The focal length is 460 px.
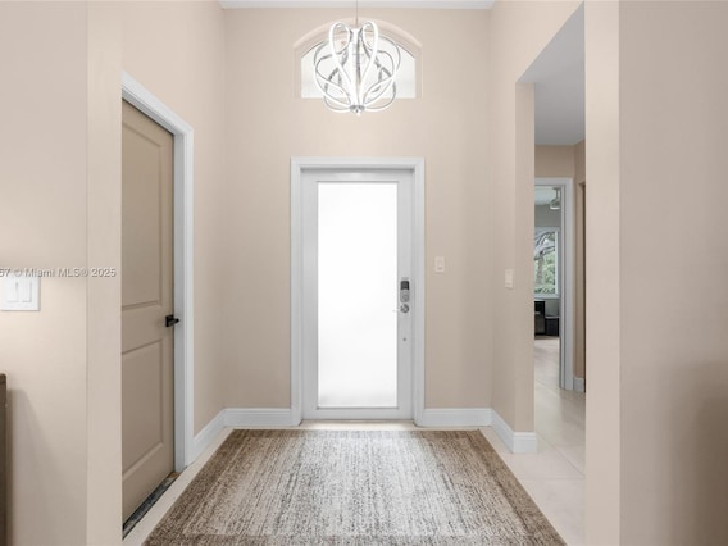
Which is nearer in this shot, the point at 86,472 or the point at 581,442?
the point at 86,472

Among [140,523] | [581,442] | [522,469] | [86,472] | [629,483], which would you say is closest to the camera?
[86,472]

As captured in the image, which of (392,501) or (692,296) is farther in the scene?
(392,501)

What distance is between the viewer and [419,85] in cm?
351

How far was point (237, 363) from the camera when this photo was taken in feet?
11.5

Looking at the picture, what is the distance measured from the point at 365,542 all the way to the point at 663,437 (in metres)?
1.27

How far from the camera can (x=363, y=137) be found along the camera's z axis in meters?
3.47

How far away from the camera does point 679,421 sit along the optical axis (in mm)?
1601

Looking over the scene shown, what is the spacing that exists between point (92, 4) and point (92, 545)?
1.64 meters

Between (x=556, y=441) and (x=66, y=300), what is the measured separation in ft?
10.4

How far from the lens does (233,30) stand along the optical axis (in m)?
3.45

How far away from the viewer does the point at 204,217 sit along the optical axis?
10.0 ft

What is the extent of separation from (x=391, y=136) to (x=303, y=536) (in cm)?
268

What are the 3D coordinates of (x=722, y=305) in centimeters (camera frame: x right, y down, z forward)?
(124, 11, 159)

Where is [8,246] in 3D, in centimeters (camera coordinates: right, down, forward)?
(-105, -8, 135)

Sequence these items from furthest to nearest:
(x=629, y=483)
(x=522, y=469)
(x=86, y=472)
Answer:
(x=522, y=469)
(x=629, y=483)
(x=86, y=472)

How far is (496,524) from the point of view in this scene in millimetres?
2158

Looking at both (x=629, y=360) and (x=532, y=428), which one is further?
(x=532, y=428)

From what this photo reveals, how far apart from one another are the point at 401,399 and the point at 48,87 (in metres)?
3.01

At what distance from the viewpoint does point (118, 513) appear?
1559mm

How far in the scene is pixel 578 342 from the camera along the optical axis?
15.5ft

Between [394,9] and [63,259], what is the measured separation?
3.10m

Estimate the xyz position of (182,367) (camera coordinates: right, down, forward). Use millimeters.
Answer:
(-1081, 562, 2724)
